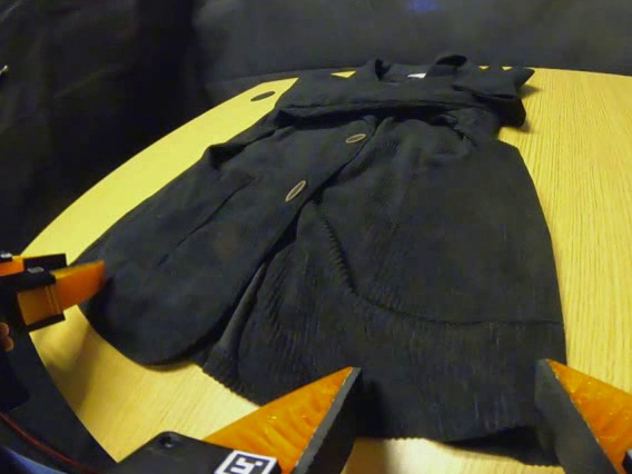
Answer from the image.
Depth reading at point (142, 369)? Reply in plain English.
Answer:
It's about 0.197 m away.
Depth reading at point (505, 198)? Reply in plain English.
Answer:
It's about 0.205 m away.
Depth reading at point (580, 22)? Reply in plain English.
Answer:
It's about 0.450 m away.
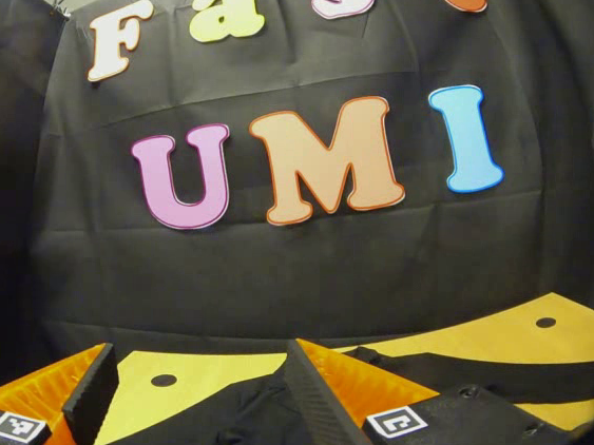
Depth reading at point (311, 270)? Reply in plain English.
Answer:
It's about 0.827 m away.
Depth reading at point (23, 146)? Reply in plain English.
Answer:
It's about 0.729 m away.
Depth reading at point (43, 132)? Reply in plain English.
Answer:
It's about 0.815 m away.
